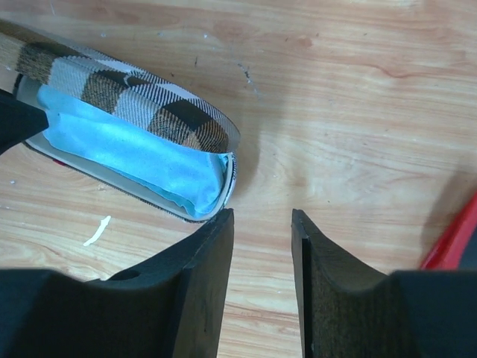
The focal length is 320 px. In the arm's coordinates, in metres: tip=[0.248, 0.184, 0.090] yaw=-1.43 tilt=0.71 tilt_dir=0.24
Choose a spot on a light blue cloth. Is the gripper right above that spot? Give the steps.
Light blue cloth: pixel (177, 171)
Going straight down, the gripper lands at: (275, 188)
Gap right in the picture: about -0.064 m
Gap up in the picture: about 0.013 m
Picture right, in the arm's axes = (cos(yaw), sin(yaw)) = (cos(-1.43), sin(-1.43)) = (0.140, -0.990)
Picture up, in the arm's axes = (-sin(yaw), cos(yaw)) = (0.990, 0.140)
Move = gap right * picture right + gap up * picture up = -0.064 * (0.140, -0.990) + 0.013 * (0.990, 0.140) = (0.004, 0.065) m
New position = tip + move = (0.248, 0.184) + (0.004, 0.065) = (0.252, 0.249) m
Distance to move = sqrt(0.004^2 + 0.065^2) = 0.065 m
Lined up (within 0.02 m)? 0.065 >= 0.02, so no
